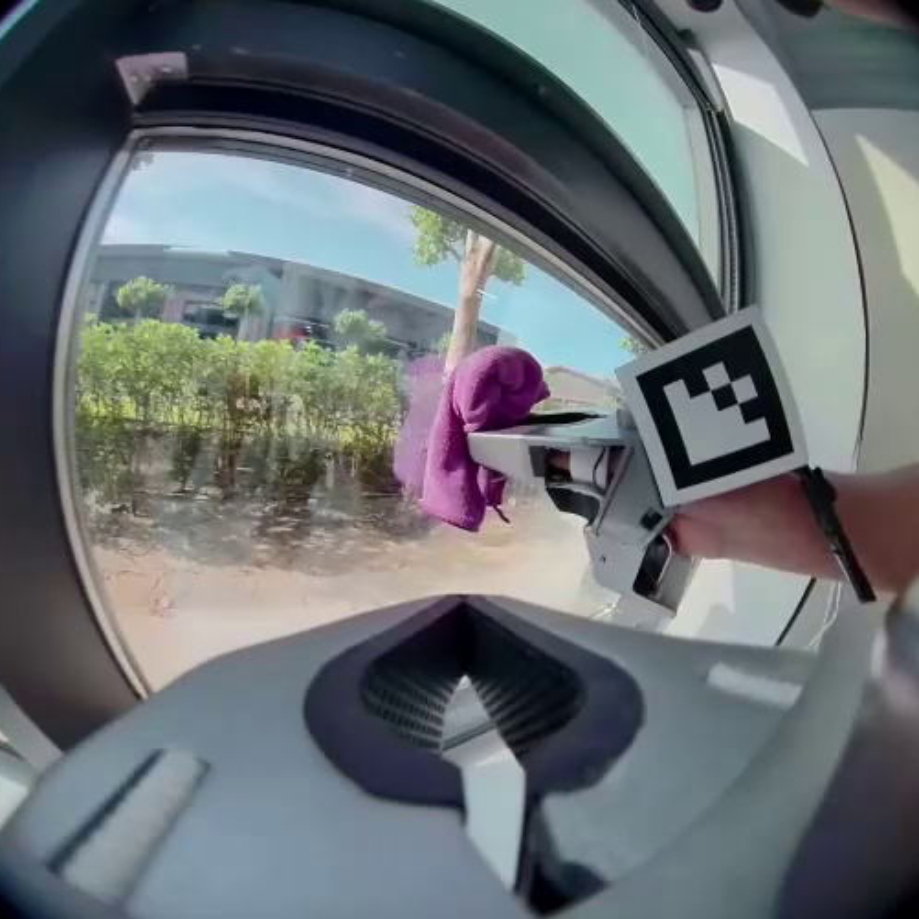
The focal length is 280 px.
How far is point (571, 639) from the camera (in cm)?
6.7
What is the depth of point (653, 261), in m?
0.249
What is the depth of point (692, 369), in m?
0.091
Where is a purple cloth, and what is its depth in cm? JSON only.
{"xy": [490, 391], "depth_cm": 19.2}
